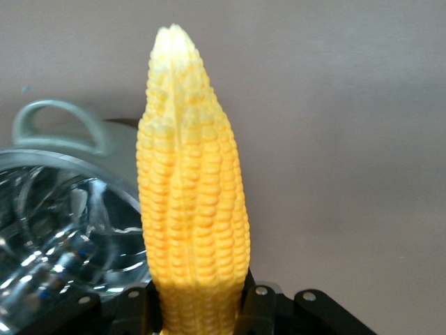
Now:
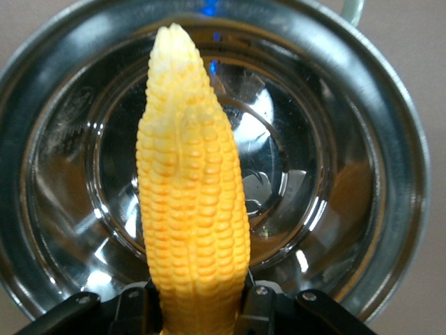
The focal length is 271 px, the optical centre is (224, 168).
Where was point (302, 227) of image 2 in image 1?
hidden
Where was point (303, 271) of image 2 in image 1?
hidden
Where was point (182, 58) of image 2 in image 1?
moved
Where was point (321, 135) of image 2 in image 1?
hidden
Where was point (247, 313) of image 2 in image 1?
on the gripper
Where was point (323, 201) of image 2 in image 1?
hidden
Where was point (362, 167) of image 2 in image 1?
hidden
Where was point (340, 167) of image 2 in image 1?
hidden
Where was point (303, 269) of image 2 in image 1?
hidden
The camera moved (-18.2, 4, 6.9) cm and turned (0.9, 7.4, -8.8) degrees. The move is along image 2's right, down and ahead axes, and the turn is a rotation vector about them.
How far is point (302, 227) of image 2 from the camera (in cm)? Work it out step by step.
Match in image 1: hidden, so can't triangulate
Estimated depth: about 21.9 cm
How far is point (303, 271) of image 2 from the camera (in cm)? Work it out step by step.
Match in image 1: hidden, so can't triangulate
Estimated depth: about 19.0 cm
